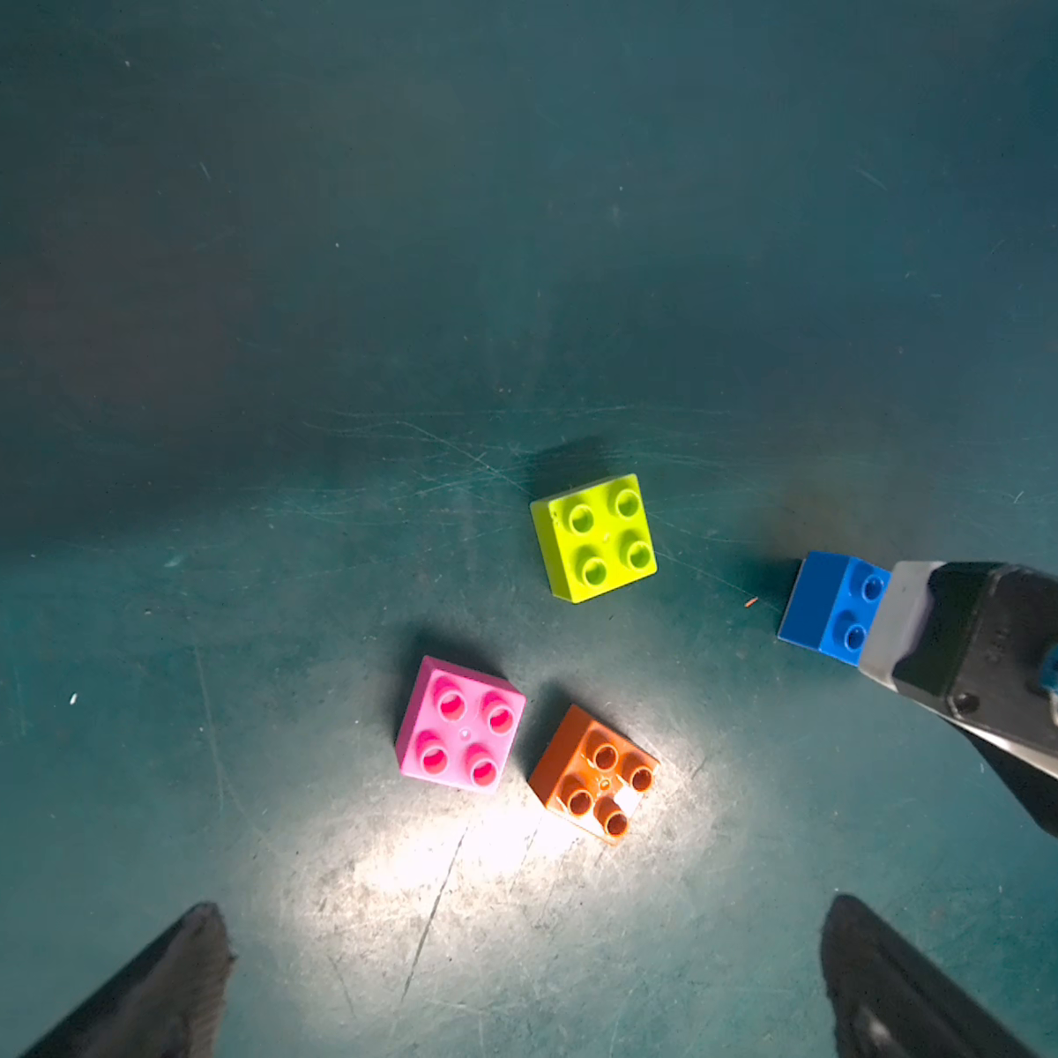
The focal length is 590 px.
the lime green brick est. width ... 0.035 metres
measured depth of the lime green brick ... 0.187 metres
